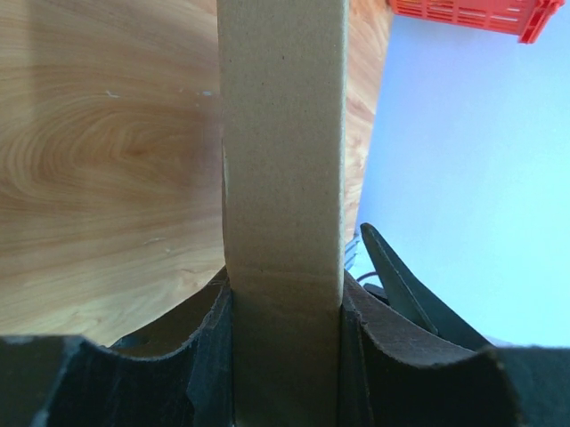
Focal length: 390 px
(1) what depth is pixel (x=101, y=42) at
Solution: 17.2 cm.
(2) Please tell me the depth of pixel (x=559, y=229) as seen from the camera.
Solution: 73.0 cm.
(3) Of the two, pixel (x=460, y=173) and pixel (x=126, y=108), which one is farther back?
Solution: Pixel (x=460, y=173).
(4) what depth is pixel (x=388, y=331) at
Solution: 7.9 cm.
